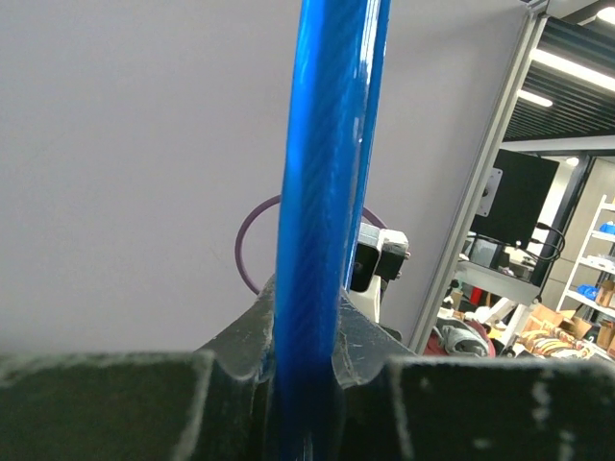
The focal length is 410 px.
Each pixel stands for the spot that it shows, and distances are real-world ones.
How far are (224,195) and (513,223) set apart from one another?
647 mm

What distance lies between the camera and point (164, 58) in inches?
29.04

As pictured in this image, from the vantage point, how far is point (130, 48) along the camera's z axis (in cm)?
73.0

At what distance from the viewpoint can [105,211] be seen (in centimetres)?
78.1

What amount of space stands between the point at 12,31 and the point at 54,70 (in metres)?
0.09

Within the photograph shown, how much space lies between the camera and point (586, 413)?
3.2cm

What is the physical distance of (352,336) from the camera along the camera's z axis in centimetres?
8.9

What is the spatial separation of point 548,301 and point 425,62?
15.776 feet

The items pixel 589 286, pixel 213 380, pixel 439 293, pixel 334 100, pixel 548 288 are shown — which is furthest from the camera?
pixel 548 288

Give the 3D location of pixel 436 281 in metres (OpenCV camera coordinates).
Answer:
(0.262, 0.104, 0.835)

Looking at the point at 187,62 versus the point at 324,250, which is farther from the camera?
the point at 187,62

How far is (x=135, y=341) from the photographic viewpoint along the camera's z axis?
83.2cm

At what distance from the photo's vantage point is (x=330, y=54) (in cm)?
6.8

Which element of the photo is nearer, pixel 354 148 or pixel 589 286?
pixel 354 148

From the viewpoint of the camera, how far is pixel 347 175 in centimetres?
7.5

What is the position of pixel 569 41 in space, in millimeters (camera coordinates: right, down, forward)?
(2185, -1576, 3390)

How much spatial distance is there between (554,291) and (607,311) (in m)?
0.76
